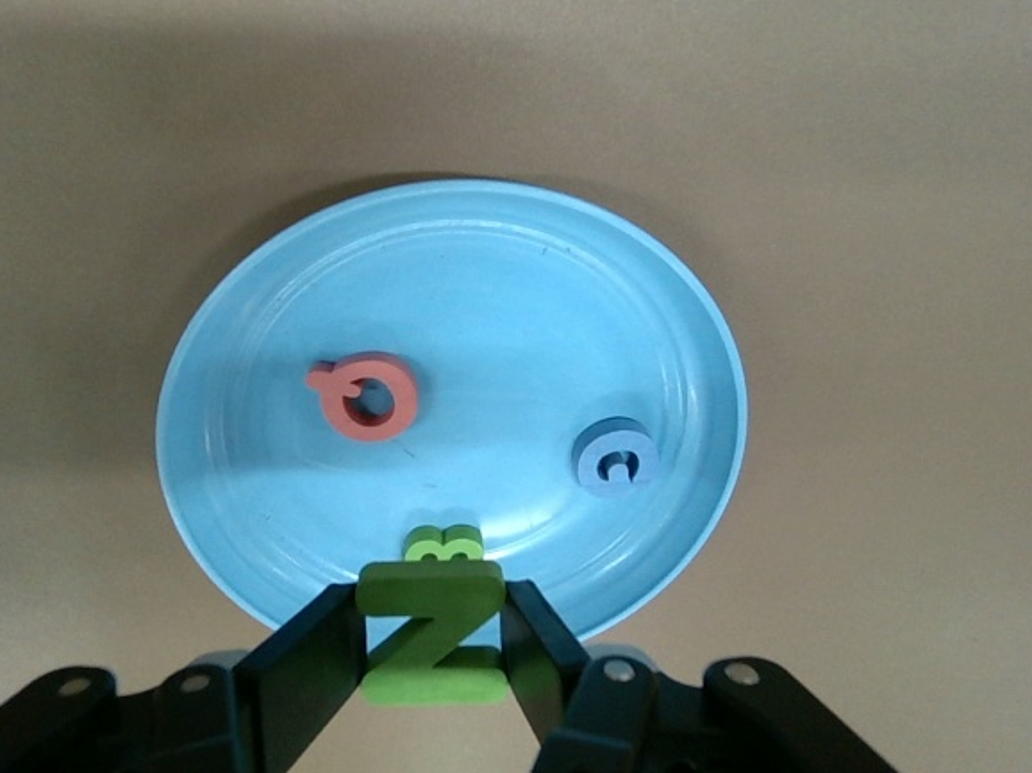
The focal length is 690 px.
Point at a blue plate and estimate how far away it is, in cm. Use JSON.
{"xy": [541, 320], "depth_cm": 23.6}
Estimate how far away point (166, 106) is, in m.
0.198
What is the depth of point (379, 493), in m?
0.262
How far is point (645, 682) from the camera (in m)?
0.108
